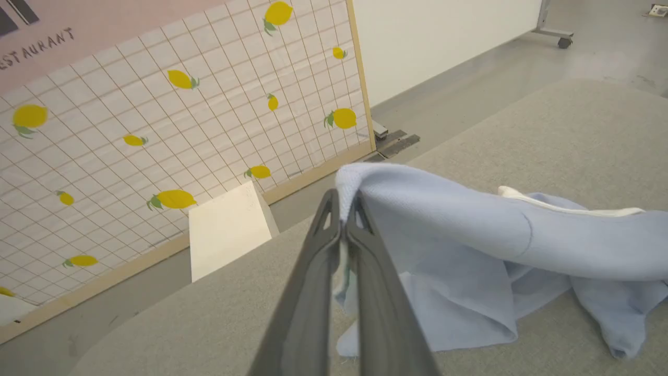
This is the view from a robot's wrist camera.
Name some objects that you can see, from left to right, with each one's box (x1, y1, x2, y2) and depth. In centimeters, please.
lemon patterned partition board: [0, 0, 370, 304], 61.4 cm
white box: [189, 181, 279, 282], 72.7 cm
white rolling whiteboard: [353, 0, 542, 107], 103.7 cm

